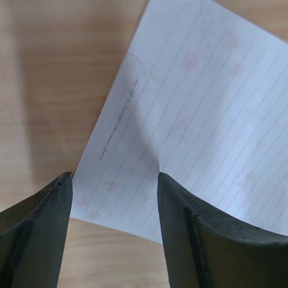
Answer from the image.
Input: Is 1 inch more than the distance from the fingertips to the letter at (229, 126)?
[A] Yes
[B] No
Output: B
